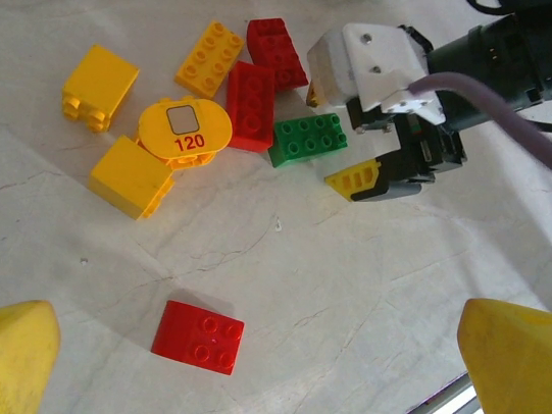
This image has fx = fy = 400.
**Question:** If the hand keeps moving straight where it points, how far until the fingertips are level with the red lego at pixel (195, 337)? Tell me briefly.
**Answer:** Something like 10.3 cm.

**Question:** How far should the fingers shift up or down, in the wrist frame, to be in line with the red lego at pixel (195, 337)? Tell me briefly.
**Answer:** 12.2 cm down in the tool frame.

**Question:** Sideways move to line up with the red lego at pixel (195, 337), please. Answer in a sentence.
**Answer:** It's 3.6 cm to the left.

